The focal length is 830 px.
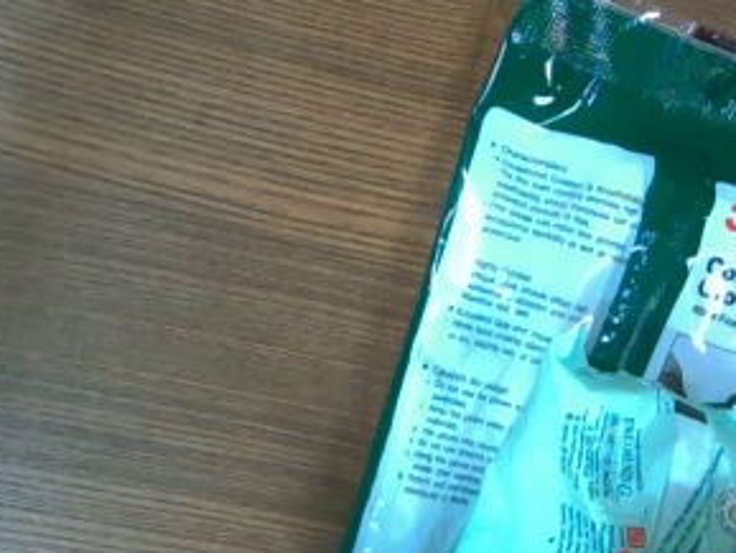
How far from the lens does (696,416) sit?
225 millimetres

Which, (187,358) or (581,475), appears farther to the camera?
(187,358)

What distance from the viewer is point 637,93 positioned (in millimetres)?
250

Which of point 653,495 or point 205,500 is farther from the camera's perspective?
point 205,500

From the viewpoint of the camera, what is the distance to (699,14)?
260 mm

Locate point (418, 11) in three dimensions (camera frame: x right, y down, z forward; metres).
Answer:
(0.015, -0.080, 0.249)

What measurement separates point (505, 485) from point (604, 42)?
0.434ft

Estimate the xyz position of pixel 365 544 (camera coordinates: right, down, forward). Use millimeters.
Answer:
(-1, 77, 240)

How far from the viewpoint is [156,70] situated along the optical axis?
9.43 inches

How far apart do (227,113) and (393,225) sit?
6.0 cm

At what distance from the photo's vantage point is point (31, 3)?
0.234 meters

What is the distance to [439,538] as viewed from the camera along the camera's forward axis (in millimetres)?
243

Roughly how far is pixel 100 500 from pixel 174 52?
0.446 ft

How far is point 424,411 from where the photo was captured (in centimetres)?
24.1

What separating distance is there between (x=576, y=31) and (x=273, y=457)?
6.15 inches

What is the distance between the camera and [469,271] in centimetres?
24.1

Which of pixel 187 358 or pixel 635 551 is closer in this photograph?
pixel 635 551

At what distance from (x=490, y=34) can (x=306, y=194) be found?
74mm

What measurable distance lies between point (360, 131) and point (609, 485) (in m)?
0.120

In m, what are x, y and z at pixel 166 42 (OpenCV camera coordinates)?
(-0.060, -0.069, 0.239)

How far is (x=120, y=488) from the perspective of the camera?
24.6 centimetres
